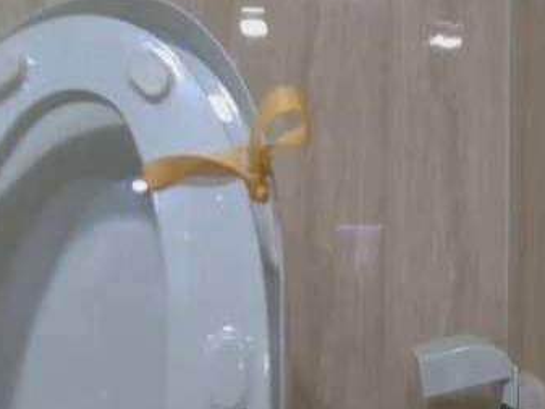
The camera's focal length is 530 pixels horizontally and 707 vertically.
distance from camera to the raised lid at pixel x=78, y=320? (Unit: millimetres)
Approximately 480 mm.
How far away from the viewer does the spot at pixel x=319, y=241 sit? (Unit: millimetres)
Approximately 753 mm.
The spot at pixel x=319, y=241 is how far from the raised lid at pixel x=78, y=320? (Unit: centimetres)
Approximately 36.2 cm.
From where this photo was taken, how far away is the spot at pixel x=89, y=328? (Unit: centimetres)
Approximately 47.8 cm.
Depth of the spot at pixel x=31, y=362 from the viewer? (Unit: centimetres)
Approximately 47.7 cm.
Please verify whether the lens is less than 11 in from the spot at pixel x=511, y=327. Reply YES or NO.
NO.
